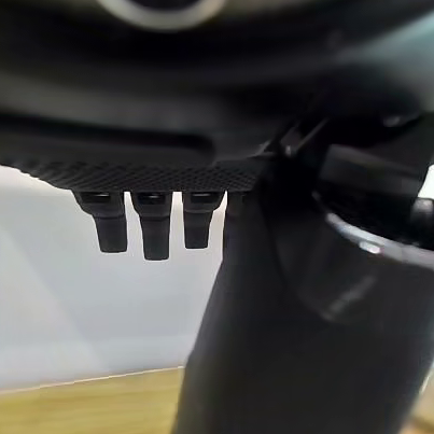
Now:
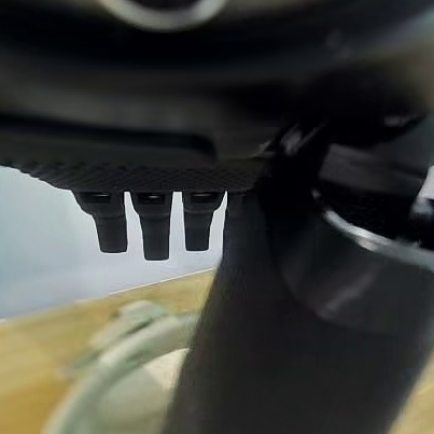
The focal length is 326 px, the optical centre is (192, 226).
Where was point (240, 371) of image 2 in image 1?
on the gripper
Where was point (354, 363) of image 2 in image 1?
on the gripper
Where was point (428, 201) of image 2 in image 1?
on the gripper
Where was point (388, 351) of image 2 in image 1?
on the gripper
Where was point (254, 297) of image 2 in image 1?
on the gripper
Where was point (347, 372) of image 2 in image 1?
on the gripper
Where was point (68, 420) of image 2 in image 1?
out of view
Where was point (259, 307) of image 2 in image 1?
on the gripper
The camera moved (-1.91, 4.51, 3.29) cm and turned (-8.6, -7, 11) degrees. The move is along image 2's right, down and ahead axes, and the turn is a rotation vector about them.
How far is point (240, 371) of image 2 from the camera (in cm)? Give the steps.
Match in image 1: it moves with the camera, so can't triangulate
Estimated depth ≈ 7.6 cm
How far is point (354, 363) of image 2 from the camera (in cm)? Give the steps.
Match in image 1: it moves with the camera, so can't triangulate
Estimated depth ≈ 6.5 cm
